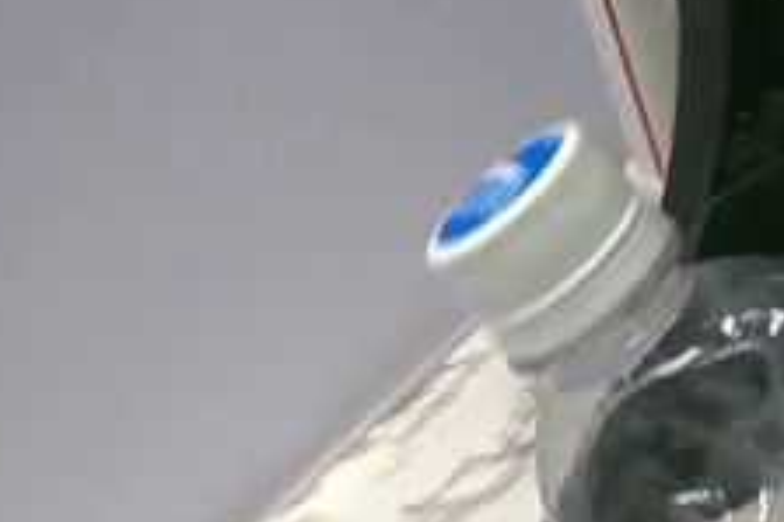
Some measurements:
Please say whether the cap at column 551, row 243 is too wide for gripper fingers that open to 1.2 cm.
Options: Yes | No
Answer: Yes
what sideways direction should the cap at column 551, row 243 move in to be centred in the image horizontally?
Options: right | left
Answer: left
